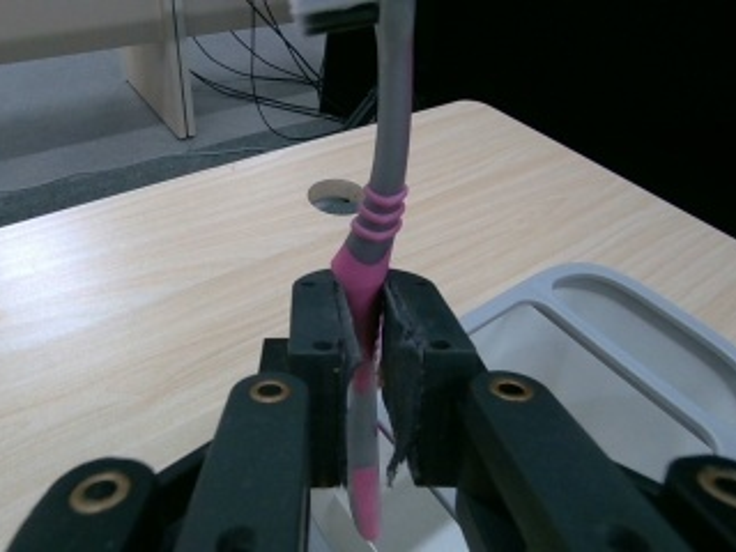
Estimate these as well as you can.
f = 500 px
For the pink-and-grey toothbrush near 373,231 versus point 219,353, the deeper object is point 219,353.
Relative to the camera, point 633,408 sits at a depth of 174 millimetres.
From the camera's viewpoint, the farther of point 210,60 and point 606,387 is point 210,60.
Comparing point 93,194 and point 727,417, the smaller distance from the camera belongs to point 727,417.
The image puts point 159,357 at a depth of 267 millimetres.
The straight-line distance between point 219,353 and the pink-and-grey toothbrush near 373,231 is 206 millimetres.
